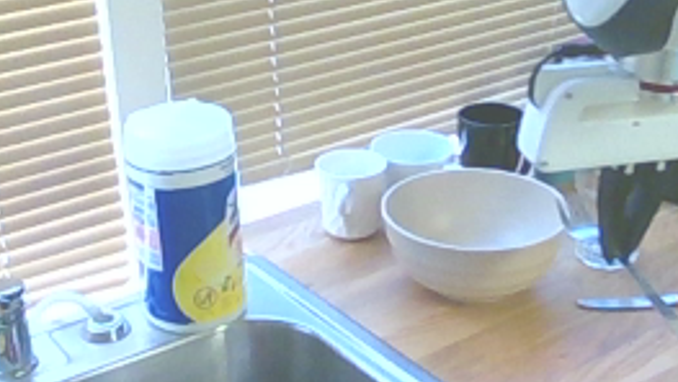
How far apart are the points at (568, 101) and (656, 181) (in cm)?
12.0
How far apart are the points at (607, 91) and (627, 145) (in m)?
0.053
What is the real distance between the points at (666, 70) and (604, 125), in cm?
6.0
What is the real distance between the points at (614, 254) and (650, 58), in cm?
18.1
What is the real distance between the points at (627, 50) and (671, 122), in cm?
18.7
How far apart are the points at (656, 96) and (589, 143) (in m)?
0.057
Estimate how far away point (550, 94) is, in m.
0.736
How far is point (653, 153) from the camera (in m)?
0.776
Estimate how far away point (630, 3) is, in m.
0.582
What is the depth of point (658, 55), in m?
0.715
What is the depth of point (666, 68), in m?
0.717
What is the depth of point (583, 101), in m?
0.746
